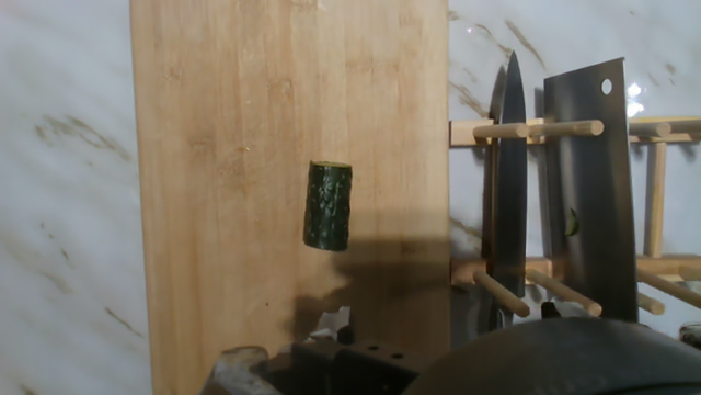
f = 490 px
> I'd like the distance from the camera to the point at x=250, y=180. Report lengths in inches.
Looks like 14.9 inches.
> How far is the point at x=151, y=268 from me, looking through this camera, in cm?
38.0 centimetres.
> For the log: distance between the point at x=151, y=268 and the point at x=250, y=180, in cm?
My estimate is 10.1 centimetres.
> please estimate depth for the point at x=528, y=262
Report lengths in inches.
15.8 inches, roughly.
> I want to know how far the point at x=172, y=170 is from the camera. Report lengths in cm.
It's roughly 37.4 centimetres from the lens.
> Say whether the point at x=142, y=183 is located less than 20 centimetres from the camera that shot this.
No
